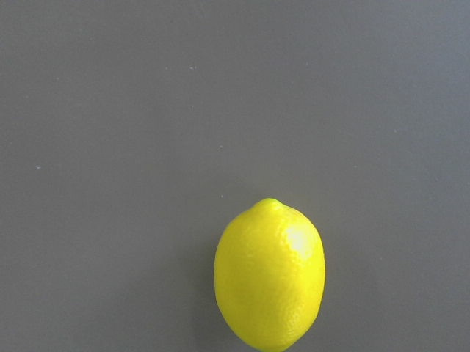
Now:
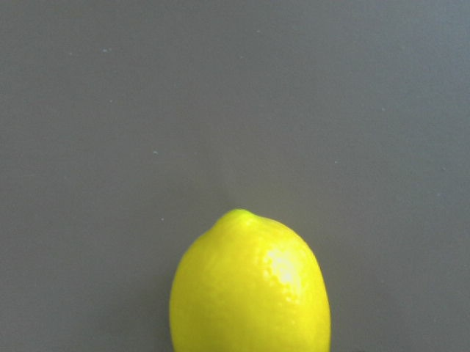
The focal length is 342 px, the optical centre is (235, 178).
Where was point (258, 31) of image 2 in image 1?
[302, 61]
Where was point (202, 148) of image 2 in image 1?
[251, 147]
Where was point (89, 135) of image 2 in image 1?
[166, 130]
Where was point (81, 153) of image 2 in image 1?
[160, 143]
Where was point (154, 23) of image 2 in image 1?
[223, 49]
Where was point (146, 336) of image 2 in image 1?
[196, 285]
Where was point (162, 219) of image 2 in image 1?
[216, 198]
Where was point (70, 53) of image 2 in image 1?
[158, 67]
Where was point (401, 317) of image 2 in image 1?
[391, 291]
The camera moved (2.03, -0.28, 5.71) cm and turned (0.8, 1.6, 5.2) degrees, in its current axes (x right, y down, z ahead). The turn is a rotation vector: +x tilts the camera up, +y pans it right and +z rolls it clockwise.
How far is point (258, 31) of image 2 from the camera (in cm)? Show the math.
Match in image 1: (302, 61)
Lens distortion: small
Without the rotation = (302, 61) rotated by (-0.8, -1.6, -5.2) degrees = (281, 62)
Disparity in y = 62 − 31 = 31 px
Pixels from centre = 62 − 178 = -116 px
Depth = (focal length × move down − pixels from centre × move ahead) ÷ disparity = (342 × (-0.28) − (-116) × 5.71) ÷ 31 = (-95.76 − (-662.36)) ÷ 31 = 566.6 ÷ 31 = 18.3 cm
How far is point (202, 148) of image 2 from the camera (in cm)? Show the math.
Match in image 1: (251, 147)
Lens distortion: small
Without the rotation = (251, 147) rotated by (-0.8, -1.6, -5.2) degrees = (239, 151)
Disparity in x = 239 − 202 = 37 px
Pixels from centre = 239 − 235 = 4 px
Depth = (focal length × move right − pixels from centre × move ahead) ÷ disparity = (342 × 2.03 − 4 × 5.71) ÷ 37 = (694.26 − 22.84) ÷ 37 = 671.42 ÷ 37 = 18.1 cm
